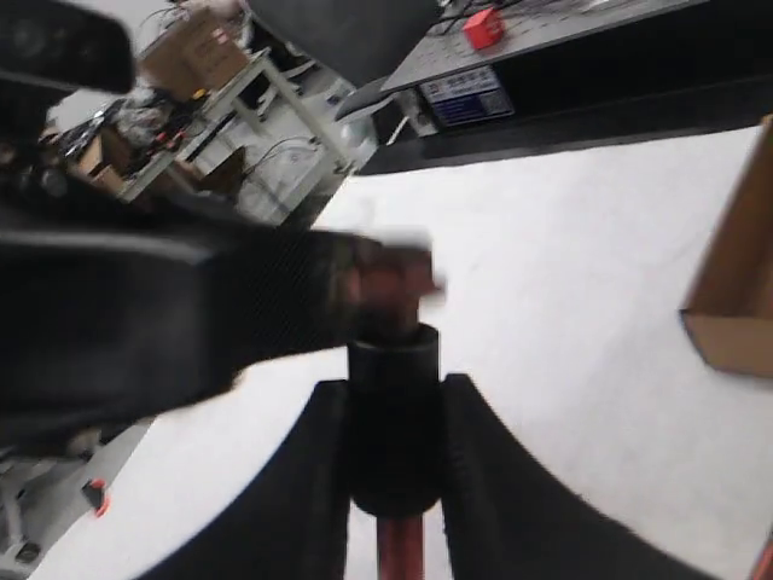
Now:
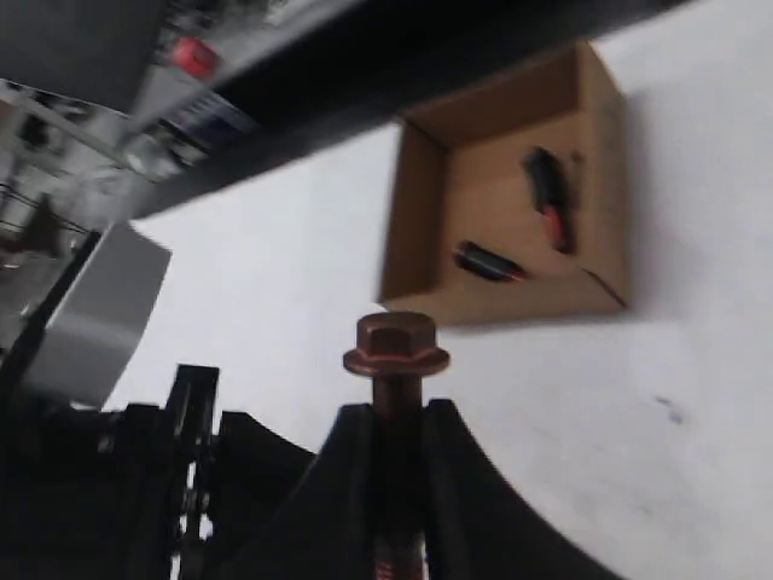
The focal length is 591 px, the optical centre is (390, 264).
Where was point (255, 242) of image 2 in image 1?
[488, 227]
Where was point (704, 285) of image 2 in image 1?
out of view
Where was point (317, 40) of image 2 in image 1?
[635, 32]
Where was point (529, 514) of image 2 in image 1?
on the gripper
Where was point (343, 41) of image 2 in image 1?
[664, 41]
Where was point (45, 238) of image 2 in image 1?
[229, 185]
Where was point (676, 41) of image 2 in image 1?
out of view
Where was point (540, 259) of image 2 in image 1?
out of view
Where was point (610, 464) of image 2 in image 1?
out of view
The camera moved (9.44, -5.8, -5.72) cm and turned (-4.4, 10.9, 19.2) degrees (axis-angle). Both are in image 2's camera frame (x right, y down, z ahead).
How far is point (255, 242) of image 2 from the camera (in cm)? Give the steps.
Match in image 1: (488, 227)
Lens distortion: small
Without the rotation = (488, 227) rotated by (4.4, -10.9, -19.2) degrees = (352, 171)
Parallax in x = 352 - 255 = 97 px
Pixels from centre = 352 - 390 = -38 px
Depth = (focal length * move right - pixels from centre * move ahead) / parallax = (591 * 9.44 - (-38) * (-5.72)) / 97 = (5579.04 - 217.36) / 97 = 5361.68 / 97 = 55.3 cm
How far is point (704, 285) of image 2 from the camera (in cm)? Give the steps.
Match in image 1: out of view, so can't triangulate
Depth by eye ≈ 32.4 cm
